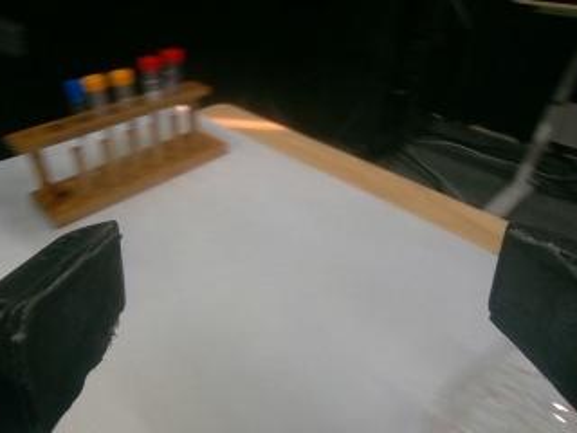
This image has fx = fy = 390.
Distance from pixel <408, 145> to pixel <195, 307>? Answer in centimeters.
182.6
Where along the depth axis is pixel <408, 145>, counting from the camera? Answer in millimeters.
1971
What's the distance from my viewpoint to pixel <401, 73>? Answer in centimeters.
161.2
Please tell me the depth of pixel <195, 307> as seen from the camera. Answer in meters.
0.327
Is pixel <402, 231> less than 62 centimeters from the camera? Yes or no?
Yes
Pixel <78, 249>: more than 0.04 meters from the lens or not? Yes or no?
Yes
